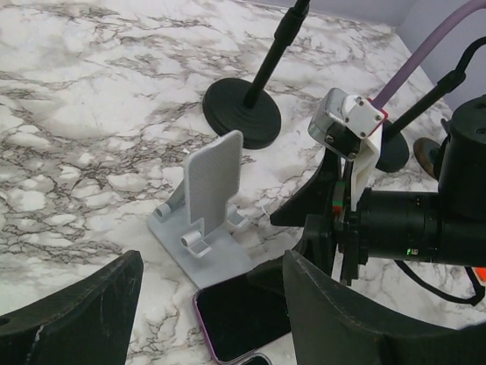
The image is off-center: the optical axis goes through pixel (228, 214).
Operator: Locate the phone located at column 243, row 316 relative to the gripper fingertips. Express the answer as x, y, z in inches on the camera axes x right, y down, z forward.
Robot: 0.9, 3.0, 7.0
